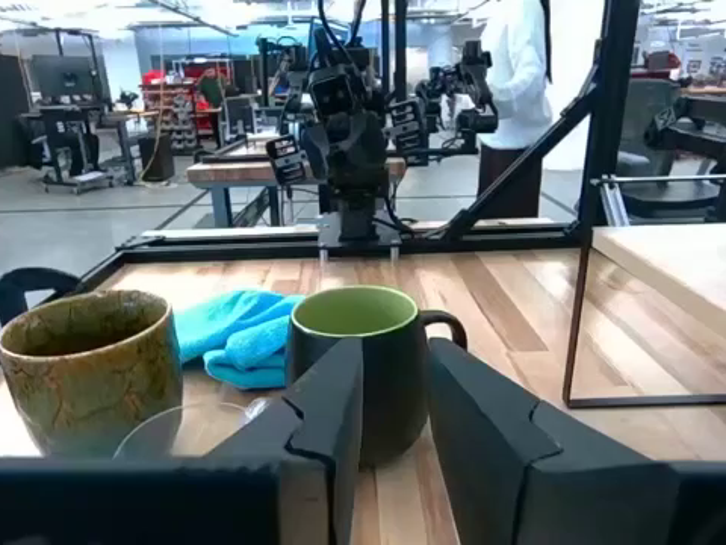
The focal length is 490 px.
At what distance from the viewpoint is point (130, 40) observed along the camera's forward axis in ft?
15.16

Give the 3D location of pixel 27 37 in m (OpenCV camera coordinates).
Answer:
(-3.141, -2.204, 4.522)

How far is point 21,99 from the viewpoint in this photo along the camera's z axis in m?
4.76

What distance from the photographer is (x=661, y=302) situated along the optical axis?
1.902ft

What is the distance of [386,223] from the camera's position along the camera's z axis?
0.79 m

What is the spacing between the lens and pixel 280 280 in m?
0.68

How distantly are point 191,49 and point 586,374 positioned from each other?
508.5cm

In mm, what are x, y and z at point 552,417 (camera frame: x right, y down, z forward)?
(27, 20, 69)

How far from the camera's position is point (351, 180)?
700mm

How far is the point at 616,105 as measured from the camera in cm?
68.4

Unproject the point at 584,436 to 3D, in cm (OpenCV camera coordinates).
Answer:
(2.9, 2.2, 6.4)

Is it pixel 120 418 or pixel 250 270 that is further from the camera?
pixel 250 270

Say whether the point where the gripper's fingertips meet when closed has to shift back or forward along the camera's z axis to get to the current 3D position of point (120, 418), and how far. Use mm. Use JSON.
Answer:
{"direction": "forward", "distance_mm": 178}

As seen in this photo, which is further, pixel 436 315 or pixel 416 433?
pixel 436 315

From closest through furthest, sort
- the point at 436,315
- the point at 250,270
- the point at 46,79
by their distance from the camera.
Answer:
1. the point at 436,315
2. the point at 250,270
3. the point at 46,79

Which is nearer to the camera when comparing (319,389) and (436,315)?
(319,389)

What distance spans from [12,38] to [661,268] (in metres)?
5.84

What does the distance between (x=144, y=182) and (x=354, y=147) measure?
5194 millimetres

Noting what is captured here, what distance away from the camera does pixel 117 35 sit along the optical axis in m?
4.60

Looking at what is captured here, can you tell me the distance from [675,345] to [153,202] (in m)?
4.63

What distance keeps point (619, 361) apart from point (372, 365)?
11.42 inches

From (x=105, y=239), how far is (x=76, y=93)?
2.14 metres

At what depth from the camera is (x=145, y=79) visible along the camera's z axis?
4645 millimetres

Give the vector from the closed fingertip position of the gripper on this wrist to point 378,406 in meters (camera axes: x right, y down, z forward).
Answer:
(0.001, 0.062, 0.190)

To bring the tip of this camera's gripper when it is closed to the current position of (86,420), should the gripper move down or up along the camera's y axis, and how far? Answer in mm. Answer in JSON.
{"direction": "down", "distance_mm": 65}

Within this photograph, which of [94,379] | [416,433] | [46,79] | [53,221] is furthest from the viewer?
[46,79]

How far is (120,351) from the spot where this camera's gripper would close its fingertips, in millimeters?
224
